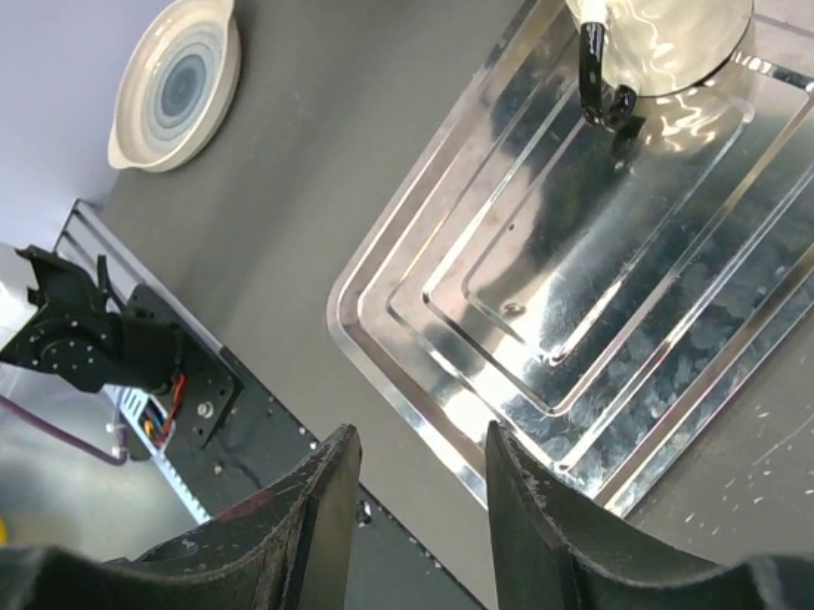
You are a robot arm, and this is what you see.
1. The dark handle sideways from the fingers: how far? Reply in plain English.
Best guess: 9.7 cm right.
2. Which direction, left or right, aligns the end effector with the shiny silver metal tray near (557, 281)? Reply in plain English.
The shiny silver metal tray? right.
3. If the hand keeps moving straight where it points, how far until the fingertips are level with the shiny silver metal tray? Reply in plain English.
That'd be 18.0 cm.
4. Along the gripper's pointing direction, how far is the fingertip plane from the dark handle? Reply in plain English.
22.8 cm ahead.
